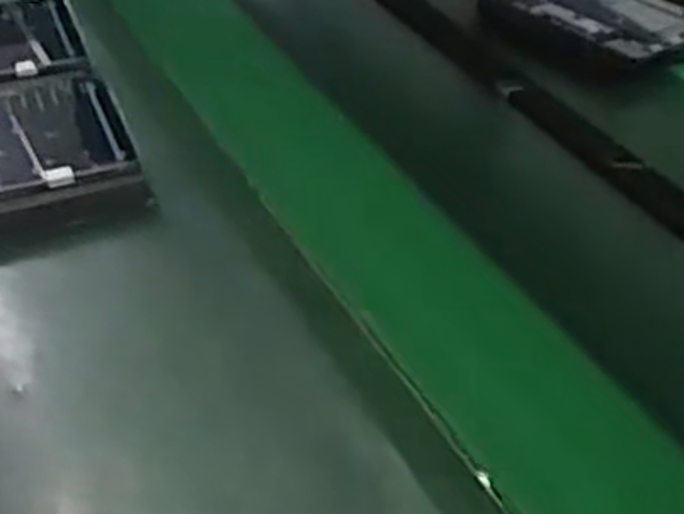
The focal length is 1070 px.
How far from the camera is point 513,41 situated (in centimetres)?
124.9

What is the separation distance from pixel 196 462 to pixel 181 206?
0.298m

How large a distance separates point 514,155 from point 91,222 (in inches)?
17.17

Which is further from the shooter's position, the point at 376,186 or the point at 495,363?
the point at 376,186

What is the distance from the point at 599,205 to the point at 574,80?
0.822 feet

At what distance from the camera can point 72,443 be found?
0.680 metres

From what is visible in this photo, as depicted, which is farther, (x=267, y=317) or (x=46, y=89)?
(x=46, y=89)

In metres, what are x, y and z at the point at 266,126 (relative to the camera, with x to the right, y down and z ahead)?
(-0.078, -0.135, 1.135)

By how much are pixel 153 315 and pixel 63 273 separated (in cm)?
8.1

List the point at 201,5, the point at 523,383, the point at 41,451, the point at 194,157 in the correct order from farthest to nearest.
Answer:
the point at 201,5 > the point at 194,157 > the point at 523,383 > the point at 41,451

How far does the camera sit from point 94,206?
2.785 ft

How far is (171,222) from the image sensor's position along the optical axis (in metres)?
0.897

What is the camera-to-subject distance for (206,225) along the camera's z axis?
89.2 cm

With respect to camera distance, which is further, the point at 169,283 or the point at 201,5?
the point at 201,5

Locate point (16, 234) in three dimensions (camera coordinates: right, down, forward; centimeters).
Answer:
(-24.4, -1.6, 82.3)

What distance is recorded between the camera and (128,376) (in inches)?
28.98

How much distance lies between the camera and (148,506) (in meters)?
0.644

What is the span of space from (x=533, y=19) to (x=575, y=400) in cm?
64.1

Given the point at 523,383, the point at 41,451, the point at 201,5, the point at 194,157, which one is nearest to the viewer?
the point at 41,451

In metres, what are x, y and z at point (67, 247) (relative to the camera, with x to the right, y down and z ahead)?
(-0.209, -0.006, 0.831)

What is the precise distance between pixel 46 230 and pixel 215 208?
0.468 ft

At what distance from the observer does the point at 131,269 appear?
826 millimetres

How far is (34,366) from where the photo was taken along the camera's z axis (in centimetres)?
73.2
